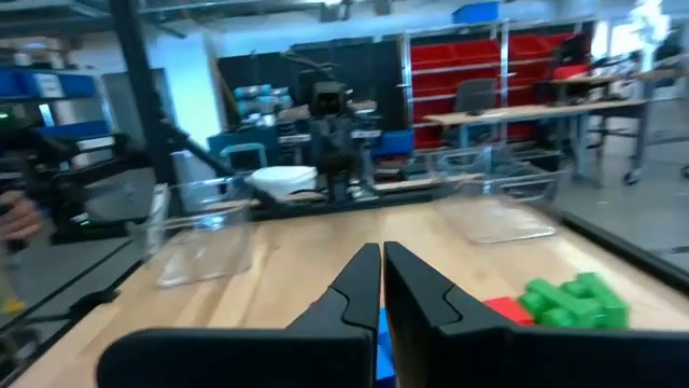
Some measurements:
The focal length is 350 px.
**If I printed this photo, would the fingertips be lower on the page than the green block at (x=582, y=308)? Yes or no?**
no

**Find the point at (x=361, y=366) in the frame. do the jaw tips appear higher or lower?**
higher

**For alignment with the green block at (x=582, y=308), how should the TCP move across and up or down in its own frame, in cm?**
21cm to the right, 16cm down

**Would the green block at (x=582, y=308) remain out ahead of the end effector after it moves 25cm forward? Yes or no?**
no

